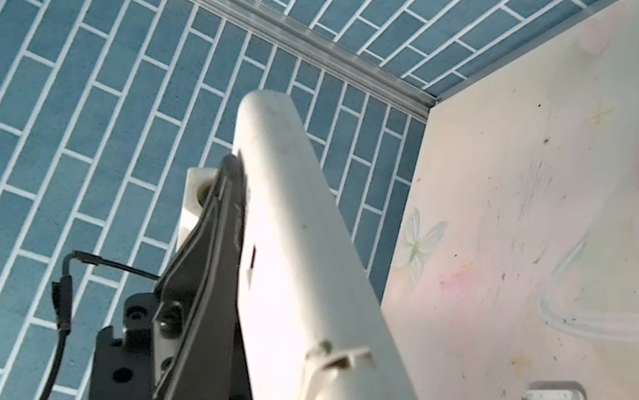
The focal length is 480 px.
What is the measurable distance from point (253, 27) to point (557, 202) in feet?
1.630

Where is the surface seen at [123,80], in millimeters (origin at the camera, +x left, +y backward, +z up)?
(260, -675, 148)

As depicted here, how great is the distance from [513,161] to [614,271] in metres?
0.187

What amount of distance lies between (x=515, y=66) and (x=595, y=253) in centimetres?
27.8

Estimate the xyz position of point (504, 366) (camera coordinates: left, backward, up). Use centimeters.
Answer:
(-16.9, -42.8, -14.1)

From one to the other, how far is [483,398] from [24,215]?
0.561 m

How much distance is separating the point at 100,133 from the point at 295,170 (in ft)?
1.975

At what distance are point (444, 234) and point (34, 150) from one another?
0.519 meters

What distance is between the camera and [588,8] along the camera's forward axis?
0.510 m

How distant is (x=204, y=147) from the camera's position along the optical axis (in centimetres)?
69.9

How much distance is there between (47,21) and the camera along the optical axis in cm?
65.4

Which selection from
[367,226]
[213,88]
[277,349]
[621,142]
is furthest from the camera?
[367,226]

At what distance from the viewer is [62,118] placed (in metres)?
0.644

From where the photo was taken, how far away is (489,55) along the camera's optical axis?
0.665 m

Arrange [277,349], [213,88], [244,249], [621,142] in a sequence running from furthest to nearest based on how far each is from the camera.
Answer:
[213,88], [621,142], [244,249], [277,349]

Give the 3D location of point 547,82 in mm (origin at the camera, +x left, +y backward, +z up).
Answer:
(-247, -509, 117)

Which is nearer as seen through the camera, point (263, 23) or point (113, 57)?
point (113, 57)

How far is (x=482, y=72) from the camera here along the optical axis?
2.236 feet

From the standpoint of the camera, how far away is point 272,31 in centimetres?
73.8

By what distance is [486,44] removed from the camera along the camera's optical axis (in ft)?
2.116

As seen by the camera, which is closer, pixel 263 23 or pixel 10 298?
pixel 10 298

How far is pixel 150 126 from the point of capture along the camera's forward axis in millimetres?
678
